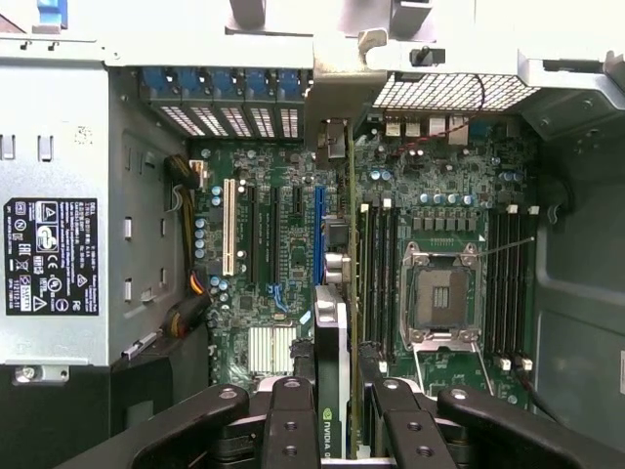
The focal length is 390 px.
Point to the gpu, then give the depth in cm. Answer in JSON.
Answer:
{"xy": [332, 391], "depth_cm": 13.0}

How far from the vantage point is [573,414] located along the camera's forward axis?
0.31 meters

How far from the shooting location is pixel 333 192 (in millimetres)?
356

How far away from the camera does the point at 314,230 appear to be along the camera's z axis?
35.5cm

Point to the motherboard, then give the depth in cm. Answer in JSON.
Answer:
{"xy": [284, 244], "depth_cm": 35.6}

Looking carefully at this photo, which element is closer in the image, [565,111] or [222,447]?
[222,447]

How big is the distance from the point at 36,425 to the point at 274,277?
7.84 inches

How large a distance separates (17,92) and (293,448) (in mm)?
236

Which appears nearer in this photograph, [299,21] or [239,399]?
[239,399]

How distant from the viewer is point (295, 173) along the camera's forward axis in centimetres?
35.5

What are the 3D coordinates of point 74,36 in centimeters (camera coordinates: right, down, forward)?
(-12.7, -10.9, 20.4)

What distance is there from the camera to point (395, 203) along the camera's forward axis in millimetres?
355

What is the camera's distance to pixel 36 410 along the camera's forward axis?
21.0cm

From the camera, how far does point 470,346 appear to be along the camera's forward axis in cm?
35.5

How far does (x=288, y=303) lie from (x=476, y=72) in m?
0.24

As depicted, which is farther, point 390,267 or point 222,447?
point 390,267

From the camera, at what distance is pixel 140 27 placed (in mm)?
362

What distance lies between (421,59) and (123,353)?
240 mm

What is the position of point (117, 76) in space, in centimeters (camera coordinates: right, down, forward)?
(-11.0, -9.2, 21.6)
